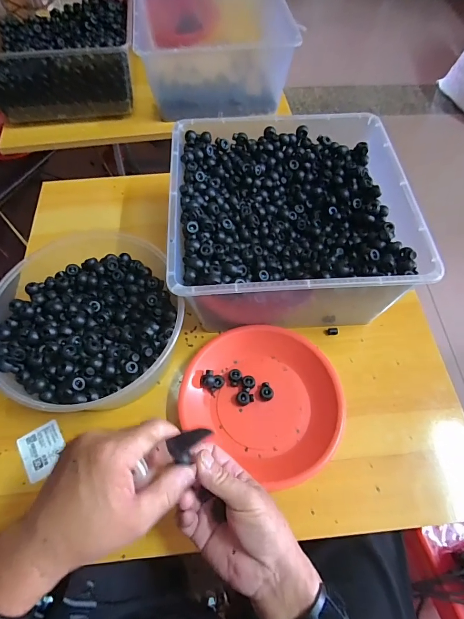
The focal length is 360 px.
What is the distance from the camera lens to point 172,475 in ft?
1.007

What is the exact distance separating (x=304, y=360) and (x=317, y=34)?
6.207 ft

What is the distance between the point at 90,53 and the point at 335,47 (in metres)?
1.500

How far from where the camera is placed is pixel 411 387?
0.469m

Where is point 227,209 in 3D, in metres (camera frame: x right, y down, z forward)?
(-0.006, -0.138, 0.503)

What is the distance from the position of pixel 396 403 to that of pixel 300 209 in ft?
0.966

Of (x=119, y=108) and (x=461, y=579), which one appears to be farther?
(x=119, y=108)

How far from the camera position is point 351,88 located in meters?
1.513

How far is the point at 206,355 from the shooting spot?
47.5 cm

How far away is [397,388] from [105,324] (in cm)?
38.3

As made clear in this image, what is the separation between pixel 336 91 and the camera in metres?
1.520

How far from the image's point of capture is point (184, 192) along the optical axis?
475 millimetres

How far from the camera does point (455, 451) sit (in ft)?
1.401

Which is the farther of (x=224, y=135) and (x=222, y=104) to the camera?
(x=222, y=104)

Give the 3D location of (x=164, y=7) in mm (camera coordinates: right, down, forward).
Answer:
(-157, -703, 848)

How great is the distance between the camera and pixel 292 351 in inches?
19.06

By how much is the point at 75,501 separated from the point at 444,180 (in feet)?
6.579

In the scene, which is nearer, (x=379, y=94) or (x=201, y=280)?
(x=201, y=280)

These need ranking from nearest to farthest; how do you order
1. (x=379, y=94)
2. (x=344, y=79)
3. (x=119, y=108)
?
(x=119, y=108) < (x=379, y=94) < (x=344, y=79)

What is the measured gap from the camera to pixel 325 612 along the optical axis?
29.5cm

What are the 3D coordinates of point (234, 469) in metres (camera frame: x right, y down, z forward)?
(0.003, 0.158, 0.361)

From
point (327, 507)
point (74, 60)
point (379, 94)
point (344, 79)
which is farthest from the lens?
point (344, 79)

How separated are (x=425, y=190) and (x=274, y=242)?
1.740m
